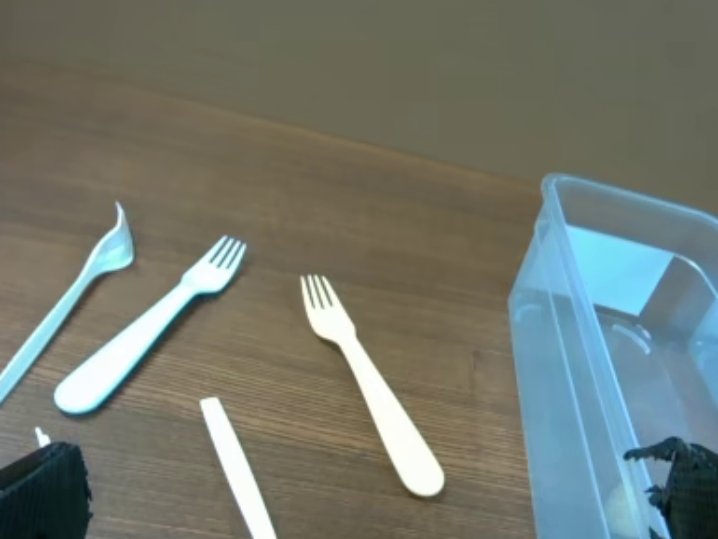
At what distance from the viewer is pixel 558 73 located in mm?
561

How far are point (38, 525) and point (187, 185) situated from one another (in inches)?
16.46

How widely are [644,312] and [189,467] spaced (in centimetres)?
33.9

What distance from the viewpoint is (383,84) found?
58.7 centimetres

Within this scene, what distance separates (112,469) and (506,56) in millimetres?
475

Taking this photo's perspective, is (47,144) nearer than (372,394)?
No

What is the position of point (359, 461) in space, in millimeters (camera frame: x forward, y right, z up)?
(302, 0, -95)

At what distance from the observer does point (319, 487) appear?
28.6 cm

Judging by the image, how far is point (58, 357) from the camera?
316 mm

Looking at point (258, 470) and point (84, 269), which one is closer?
point (258, 470)

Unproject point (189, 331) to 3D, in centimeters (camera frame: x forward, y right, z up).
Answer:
(35.0, -9.7, -3.5)

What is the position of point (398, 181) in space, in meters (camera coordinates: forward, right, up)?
(0.563, 0.037, 0.082)

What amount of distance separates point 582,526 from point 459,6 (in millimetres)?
451

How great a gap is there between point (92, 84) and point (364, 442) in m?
0.468

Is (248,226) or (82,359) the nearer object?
(82,359)

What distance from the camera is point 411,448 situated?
12.15 inches

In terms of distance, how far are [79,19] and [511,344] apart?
1.649ft

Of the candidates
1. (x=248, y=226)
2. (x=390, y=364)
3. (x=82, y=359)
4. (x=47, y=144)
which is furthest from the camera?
(x=47, y=144)

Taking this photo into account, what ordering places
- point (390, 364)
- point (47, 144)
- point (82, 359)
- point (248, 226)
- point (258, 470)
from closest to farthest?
1. point (258, 470)
2. point (82, 359)
3. point (390, 364)
4. point (248, 226)
5. point (47, 144)

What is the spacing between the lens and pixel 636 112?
574mm

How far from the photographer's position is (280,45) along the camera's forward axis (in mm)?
575

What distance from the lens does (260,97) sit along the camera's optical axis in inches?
23.93

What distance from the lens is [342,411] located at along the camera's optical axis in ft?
1.068
